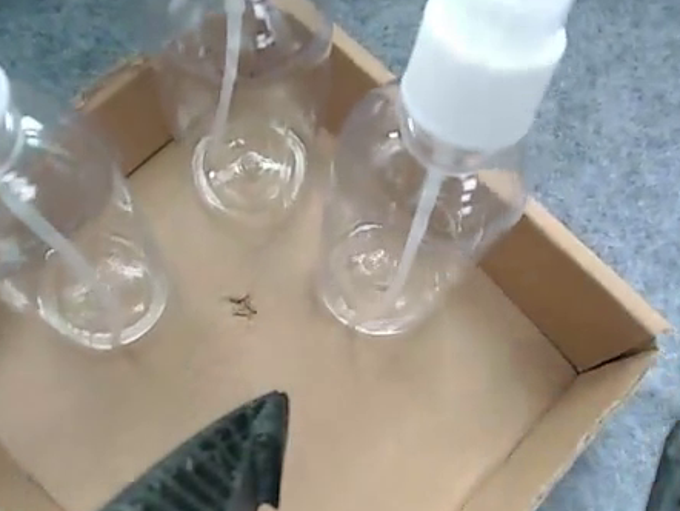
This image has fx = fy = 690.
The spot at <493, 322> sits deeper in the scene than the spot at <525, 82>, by 0.115 m.
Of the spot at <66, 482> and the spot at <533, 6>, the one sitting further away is the spot at <66, 482>.
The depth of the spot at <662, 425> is 0.215 m.
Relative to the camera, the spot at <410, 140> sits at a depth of 0.123 m.
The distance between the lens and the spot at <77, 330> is 0.184 m.
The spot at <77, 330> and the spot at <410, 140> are 0.109 m apart.
